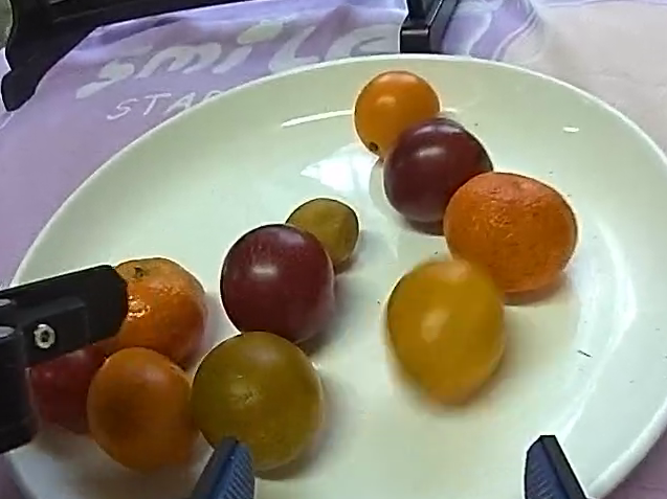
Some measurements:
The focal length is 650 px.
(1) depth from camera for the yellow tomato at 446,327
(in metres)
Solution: Approximately 0.182m
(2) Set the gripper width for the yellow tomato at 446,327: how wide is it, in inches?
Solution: Approximately 1.4in
